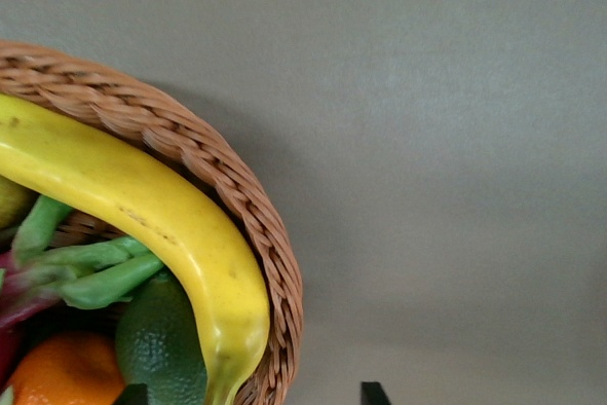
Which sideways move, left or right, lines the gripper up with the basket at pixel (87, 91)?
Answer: Left
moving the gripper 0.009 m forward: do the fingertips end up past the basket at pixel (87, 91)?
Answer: Nope
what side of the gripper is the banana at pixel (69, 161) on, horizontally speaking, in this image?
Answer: Left
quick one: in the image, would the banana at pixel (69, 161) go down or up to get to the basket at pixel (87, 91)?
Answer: Up
